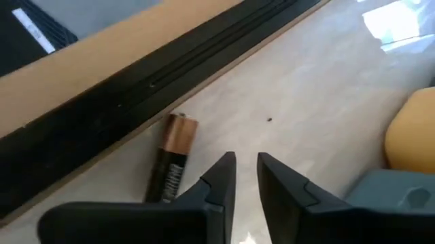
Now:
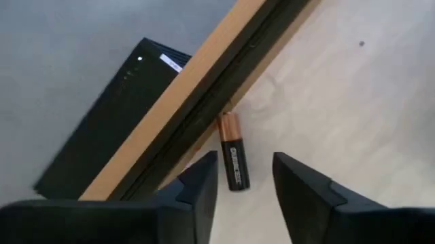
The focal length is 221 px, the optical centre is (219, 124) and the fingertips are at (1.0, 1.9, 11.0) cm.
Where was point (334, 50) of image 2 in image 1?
[244, 118]
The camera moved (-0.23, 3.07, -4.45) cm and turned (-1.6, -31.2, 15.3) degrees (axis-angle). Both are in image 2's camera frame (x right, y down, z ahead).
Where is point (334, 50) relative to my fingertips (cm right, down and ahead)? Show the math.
In image 1: (244, 118)
Lens distortion: small
Corrected for the turn = (244, 118) rotated by (1.6, 31.2, -15.3) degrees = (383, 82)
Disparity in x = 383 − 334 = 49 px
Pixels from centre = 383 − 219 = 164 px
Depth = (focal length × move right − pixels from centre × move ahead) / disparity = (221 × (-0.23) − 164 × (-4.45)) / 49 = (-50.83 − (-729.8)) / 49 = 678.97 / 49 = 13.9 cm
Right of the camera = (x − centre x) × depth / focal length = (334 − 219) × 13.9 / 221 = 7.2 cm
Down from the camera = (y − centre y) × depth / focal length = (50 − 124) × 13.9 / 221 = -4.7 cm
From the fingertips = (right, down, depth) − fingertips = (7.2, -4.7, 13.9) − (1.0, 1.9, 11.0) = (6.2, -6.6, 2.9) cm
Is that point where the fingertips would close? no
